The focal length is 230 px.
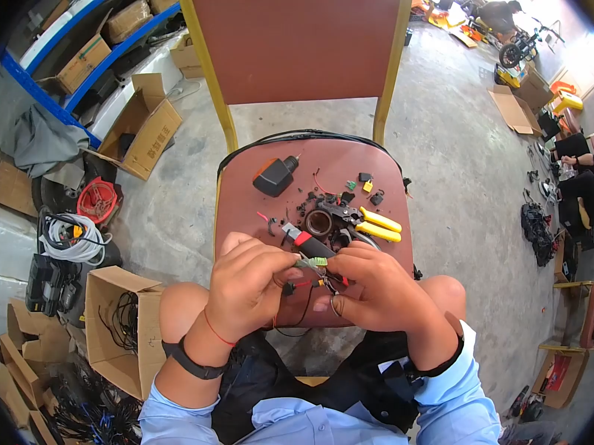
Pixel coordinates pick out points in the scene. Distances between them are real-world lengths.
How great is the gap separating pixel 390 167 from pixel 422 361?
14.54 inches

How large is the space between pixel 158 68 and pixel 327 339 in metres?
1.604

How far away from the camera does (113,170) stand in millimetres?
937

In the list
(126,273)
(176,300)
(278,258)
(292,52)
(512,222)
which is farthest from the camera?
(512,222)

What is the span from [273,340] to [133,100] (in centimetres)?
132.6

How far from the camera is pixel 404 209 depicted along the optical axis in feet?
1.389

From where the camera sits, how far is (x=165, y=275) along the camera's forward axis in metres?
0.841

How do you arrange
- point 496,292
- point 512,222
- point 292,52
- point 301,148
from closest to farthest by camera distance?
1. point 292,52
2. point 301,148
3. point 496,292
4. point 512,222

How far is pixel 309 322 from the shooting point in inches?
14.75

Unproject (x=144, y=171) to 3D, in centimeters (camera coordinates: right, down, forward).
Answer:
(-74.8, -25.2, 91.6)

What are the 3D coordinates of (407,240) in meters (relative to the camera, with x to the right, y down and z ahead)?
(0.213, 0.035, 0.405)

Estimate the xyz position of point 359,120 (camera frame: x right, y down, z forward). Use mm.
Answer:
(299, -489, 988)

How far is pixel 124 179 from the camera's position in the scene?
986mm

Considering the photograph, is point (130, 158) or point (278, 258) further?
point (130, 158)

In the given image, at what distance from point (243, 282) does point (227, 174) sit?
324 mm

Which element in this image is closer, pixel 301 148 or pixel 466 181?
pixel 301 148

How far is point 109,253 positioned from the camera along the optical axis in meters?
0.731

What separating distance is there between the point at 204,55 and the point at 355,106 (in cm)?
87.5

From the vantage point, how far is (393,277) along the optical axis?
21.3 centimetres

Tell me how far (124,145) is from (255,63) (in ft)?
3.393

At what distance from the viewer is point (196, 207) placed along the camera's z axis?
914 millimetres

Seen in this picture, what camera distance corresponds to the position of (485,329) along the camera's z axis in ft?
2.364
